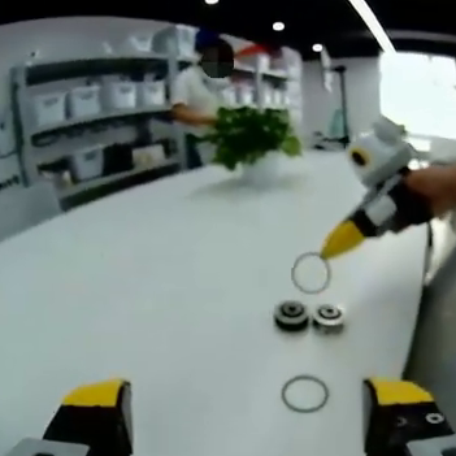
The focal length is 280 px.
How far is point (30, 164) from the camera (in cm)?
156.2
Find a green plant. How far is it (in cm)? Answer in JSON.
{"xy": [247, 133], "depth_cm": 86.1}
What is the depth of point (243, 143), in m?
0.89
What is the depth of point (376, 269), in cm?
42.1
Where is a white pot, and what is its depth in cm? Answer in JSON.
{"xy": [261, 174], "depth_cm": 95.4}
